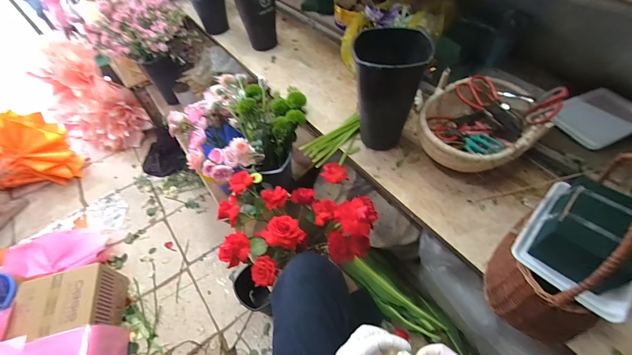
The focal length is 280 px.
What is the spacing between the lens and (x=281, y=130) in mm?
1006

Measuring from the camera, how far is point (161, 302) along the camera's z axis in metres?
1.44

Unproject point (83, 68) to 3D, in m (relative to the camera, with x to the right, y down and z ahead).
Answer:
(-1.774, -0.831, 2.157)

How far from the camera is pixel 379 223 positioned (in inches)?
37.92

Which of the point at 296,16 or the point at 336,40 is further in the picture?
the point at 296,16

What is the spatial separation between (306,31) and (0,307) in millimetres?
1911

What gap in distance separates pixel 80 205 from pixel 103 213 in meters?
0.21

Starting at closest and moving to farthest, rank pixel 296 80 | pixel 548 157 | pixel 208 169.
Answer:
1. pixel 548 157
2. pixel 208 169
3. pixel 296 80

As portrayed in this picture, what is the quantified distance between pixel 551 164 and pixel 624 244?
52.5cm

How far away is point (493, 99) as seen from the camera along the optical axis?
2.797 feet

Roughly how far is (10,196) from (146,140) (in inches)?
37.61

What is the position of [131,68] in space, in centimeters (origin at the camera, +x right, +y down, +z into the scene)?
(-133.5, -79.0, 205.2)

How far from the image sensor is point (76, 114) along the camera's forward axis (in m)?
2.10

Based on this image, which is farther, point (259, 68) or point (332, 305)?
point (259, 68)

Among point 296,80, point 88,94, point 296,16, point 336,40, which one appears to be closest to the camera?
point 296,80

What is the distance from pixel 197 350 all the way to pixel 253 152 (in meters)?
0.99

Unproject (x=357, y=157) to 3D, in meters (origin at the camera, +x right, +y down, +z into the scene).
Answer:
(0.127, -0.063, 0.873)

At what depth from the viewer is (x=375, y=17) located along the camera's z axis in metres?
1.18

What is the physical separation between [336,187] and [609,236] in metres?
0.70

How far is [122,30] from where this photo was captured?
153.5 centimetres

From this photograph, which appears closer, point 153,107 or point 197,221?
point 197,221

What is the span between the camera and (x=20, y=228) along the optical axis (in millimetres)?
1835

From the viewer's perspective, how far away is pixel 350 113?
100.7 cm
